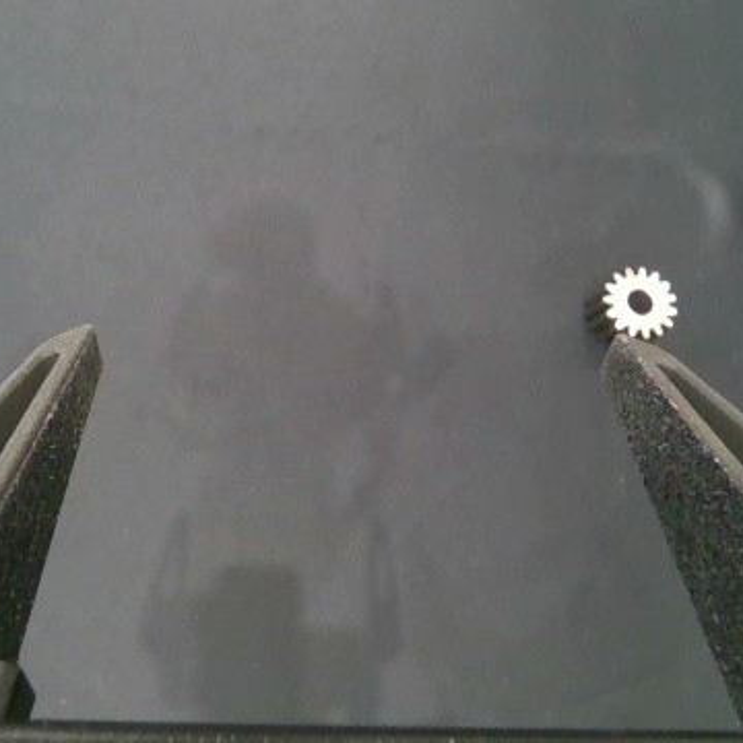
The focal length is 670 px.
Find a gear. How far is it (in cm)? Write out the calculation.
Location: (634, 310)
Edge pixels: (594, 299), (676, 307)
Size in pixels = √((676 − 594)² + (307 − 299)²) = 82 px
Actual size ≈ 4.6 cm
Depth = focal length × actual size ÷ size in pixels = 670 × 4.6 ÷ 82 = 37.6 cm
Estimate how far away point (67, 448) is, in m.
0.108
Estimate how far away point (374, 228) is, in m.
0.405
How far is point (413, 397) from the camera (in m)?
0.381
